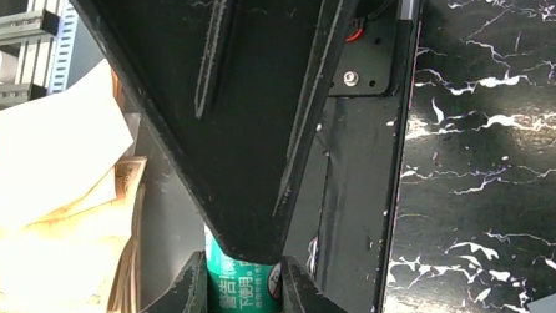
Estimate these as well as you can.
The distance from the camera to the green-labelled glue stick near (243, 302) is 12 cm.
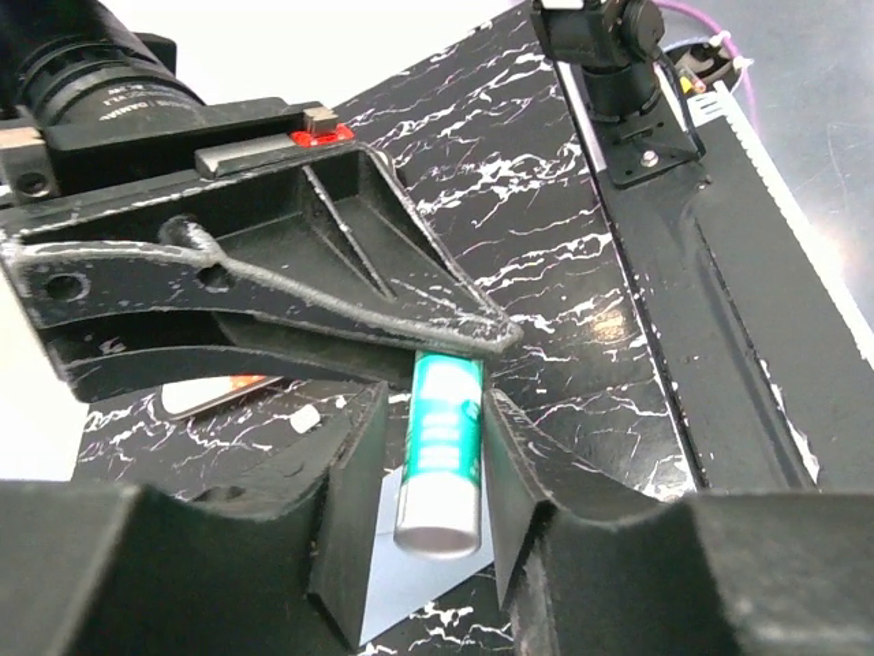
The distance from the camera to the green-and-white glue stick near (439, 504) is 11 cm.
